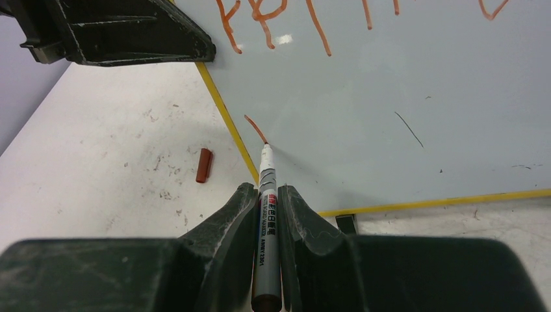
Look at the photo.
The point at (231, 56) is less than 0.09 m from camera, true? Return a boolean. False
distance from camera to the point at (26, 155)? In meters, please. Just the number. 0.53
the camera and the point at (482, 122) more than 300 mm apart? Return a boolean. False
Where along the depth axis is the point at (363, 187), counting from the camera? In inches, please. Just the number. 9
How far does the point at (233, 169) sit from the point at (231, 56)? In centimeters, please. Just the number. 17
